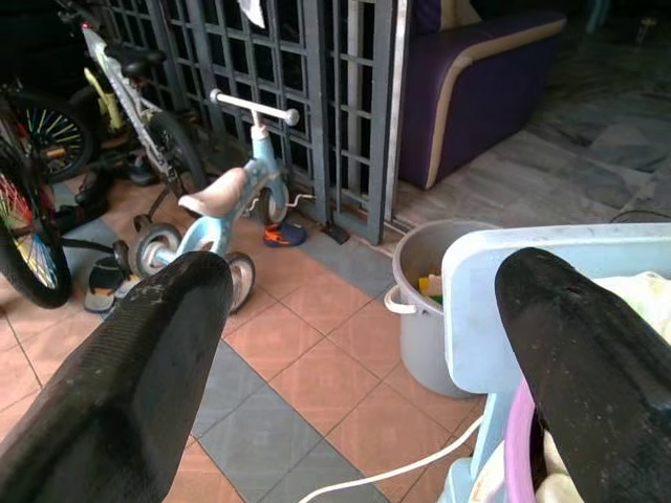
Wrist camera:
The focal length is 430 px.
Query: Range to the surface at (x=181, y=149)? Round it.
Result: about 128 cm
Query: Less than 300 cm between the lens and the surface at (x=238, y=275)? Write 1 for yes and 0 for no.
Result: 1
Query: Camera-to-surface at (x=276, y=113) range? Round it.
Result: about 117 cm
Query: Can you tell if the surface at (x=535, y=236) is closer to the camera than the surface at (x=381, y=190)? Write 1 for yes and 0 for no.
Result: 1
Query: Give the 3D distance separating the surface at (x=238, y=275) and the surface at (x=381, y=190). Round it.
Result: about 46 cm
